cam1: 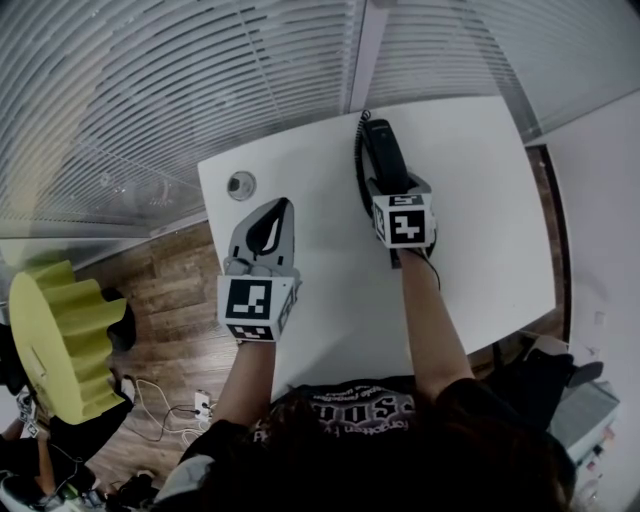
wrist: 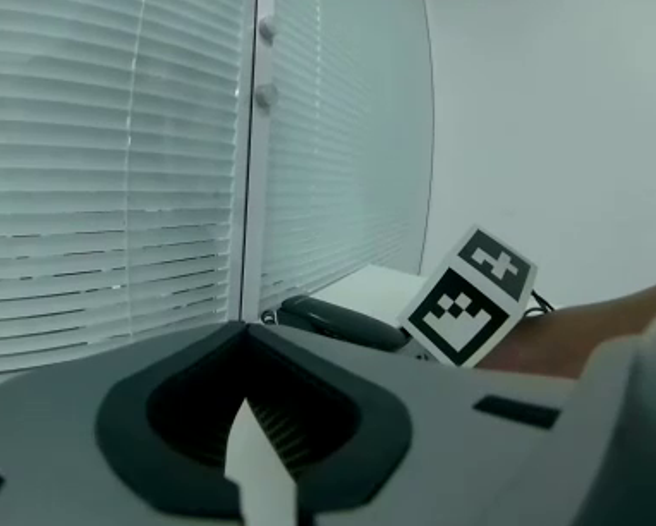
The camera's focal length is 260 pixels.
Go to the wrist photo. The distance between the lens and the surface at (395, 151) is 74 centimeters.
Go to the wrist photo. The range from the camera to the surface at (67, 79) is 12 centimeters.
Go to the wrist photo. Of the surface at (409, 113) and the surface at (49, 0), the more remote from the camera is the surface at (409, 113).
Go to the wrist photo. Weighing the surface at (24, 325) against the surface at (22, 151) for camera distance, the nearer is the surface at (22, 151).
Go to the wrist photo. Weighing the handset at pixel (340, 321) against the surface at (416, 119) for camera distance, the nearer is the handset at pixel (340, 321).
